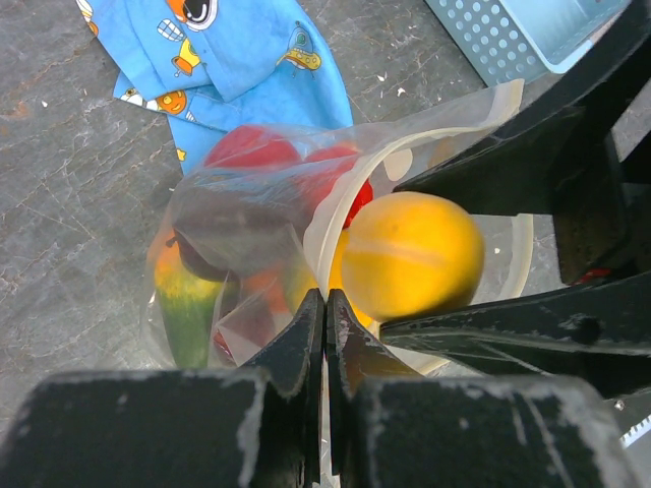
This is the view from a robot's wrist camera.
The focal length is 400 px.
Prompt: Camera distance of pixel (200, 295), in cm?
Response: 28.2 cm

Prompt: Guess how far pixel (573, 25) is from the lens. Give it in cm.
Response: 48.9 cm

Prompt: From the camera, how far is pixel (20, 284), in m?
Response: 0.317 m

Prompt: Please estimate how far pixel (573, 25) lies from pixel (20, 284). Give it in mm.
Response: 653 mm

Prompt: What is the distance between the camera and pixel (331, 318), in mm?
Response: 112 mm

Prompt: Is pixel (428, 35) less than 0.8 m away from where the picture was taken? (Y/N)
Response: Y

